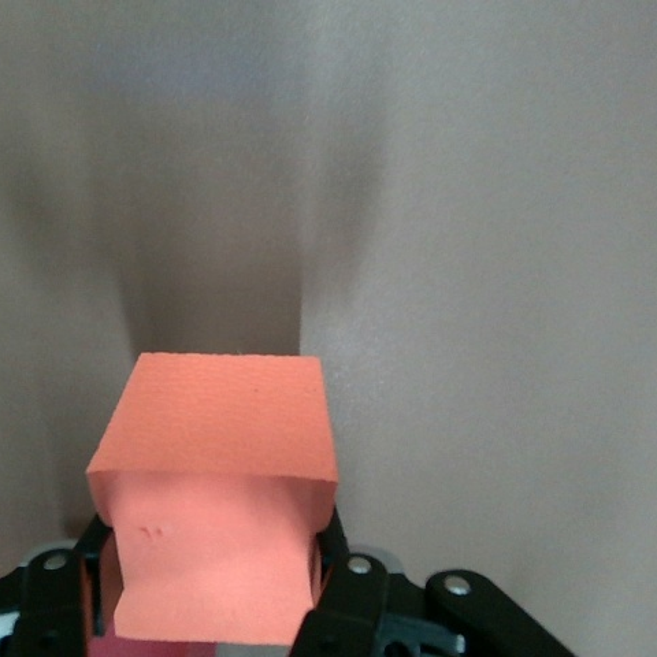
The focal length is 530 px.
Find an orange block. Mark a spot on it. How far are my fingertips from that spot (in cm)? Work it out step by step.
Where the fingertips would meet: at (221, 534), depth ≈ 16.4 cm
Orange block: at (212, 472), depth ≈ 12.3 cm
Ahead = object depth - fingertip depth = 12.3 - 16.4 = -4.1 cm
Right of the fingertips ≈ 0.1 cm
Down from the fingertips ≈ -3.0 cm
Straight-line distance = √(ahead² + right² + down²) = √((-4.1)² + 0.1² + (-3.0)²) = 5.1 cm
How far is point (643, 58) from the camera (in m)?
0.170
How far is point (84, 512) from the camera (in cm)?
24.6
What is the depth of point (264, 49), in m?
0.175
